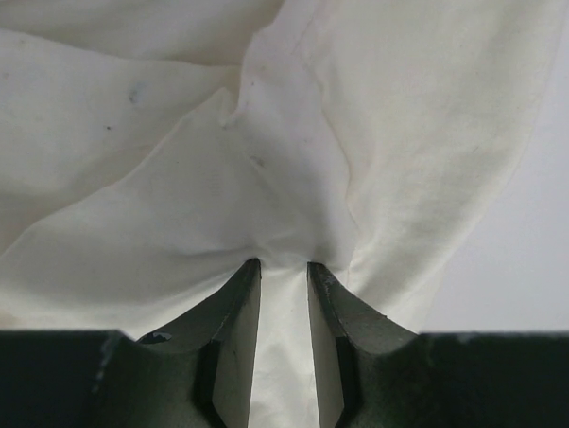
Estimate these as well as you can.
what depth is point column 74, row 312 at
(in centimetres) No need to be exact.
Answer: Maybe 15 cm.
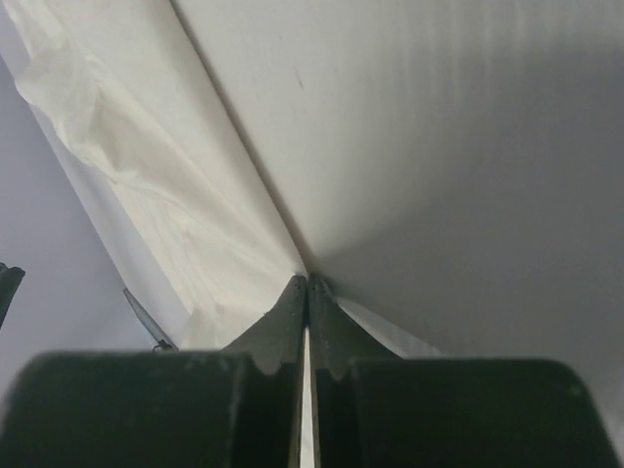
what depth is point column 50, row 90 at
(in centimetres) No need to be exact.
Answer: Maybe 25 cm.
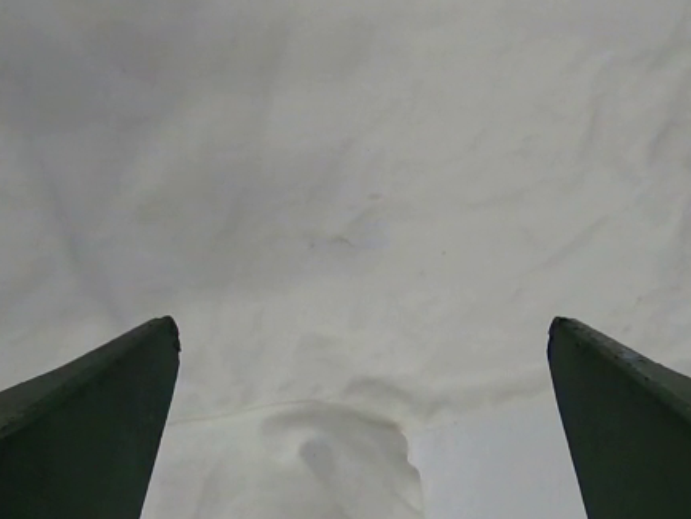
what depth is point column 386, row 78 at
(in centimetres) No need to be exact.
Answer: Maybe 25 cm.
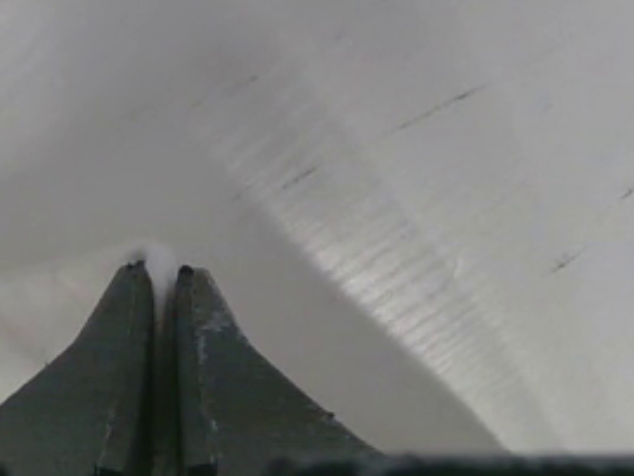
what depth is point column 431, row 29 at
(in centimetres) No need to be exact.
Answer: Maybe 20 cm.
